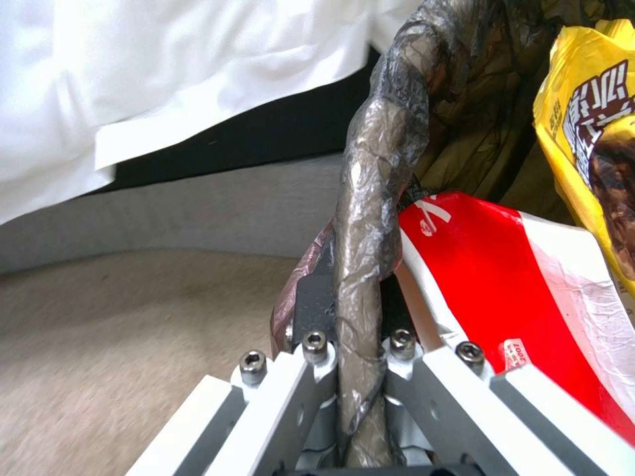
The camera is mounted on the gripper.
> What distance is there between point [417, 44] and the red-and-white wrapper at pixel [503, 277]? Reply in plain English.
~9.8 cm
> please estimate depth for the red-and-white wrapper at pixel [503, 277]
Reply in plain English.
It's roughly 16.7 cm from the lens.
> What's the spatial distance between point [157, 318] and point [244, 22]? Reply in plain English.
I'd say 36.6 cm.
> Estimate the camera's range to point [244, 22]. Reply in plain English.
The depth is 28.7 cm.
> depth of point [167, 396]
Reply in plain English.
Depth: 43.8 cm.
